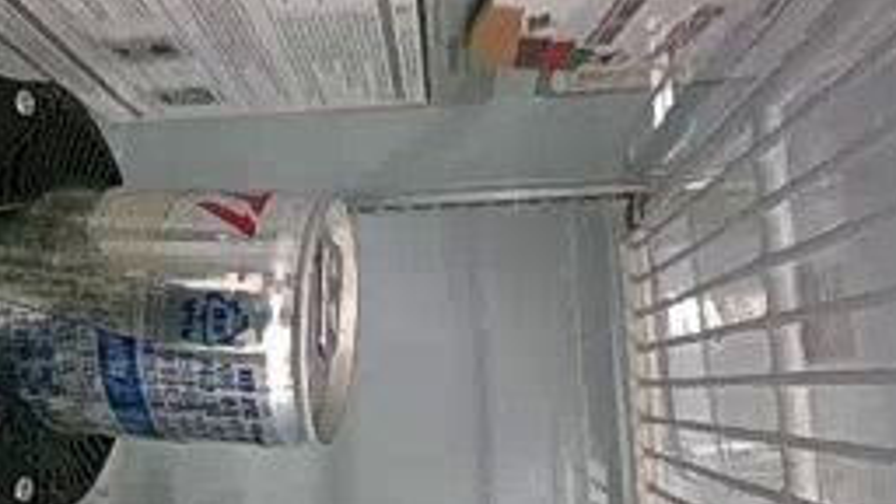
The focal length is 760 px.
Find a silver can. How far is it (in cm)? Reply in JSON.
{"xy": [148, 306], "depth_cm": 13.5}
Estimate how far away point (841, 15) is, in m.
0.18
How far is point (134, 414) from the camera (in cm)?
14.2
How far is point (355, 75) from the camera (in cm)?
23.8
